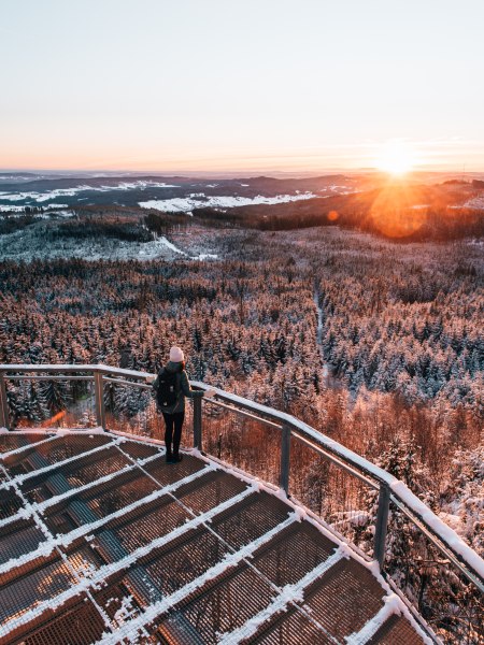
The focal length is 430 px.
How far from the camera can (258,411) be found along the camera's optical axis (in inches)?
234

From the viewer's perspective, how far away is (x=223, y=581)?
4844mm

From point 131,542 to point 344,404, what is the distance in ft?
143

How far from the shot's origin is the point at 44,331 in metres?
57.8

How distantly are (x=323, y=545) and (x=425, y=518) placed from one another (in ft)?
6.34

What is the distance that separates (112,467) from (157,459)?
74 cm

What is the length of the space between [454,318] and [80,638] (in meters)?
76.5

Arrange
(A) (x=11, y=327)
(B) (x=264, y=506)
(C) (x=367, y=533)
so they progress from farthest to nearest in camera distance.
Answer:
(A) (x=11, y=327) > (C) (x=367, y=533) > (B) (x=264, y=506)

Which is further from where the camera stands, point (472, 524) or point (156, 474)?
point (472, 524)

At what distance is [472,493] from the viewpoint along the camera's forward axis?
43.1ft

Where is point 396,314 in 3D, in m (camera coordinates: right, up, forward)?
(28.39, 1.48, 78.56)

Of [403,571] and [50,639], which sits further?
[403,571]

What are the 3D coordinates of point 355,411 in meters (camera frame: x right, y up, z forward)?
(11.56, -9.04, 43.50)

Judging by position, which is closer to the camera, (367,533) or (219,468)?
(219,468)

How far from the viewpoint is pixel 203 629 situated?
4258 mm

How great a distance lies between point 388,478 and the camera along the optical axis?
453cm

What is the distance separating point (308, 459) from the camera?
26656mm

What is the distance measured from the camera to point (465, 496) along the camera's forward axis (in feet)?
45.9

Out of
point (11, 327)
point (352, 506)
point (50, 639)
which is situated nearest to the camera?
point (50, 639)

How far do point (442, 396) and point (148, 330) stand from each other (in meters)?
39.3

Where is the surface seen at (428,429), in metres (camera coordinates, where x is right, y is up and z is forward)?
(15.05, -8.63, 34.44)

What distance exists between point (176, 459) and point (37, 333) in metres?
58.9

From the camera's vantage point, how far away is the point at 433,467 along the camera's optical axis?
82.5ft
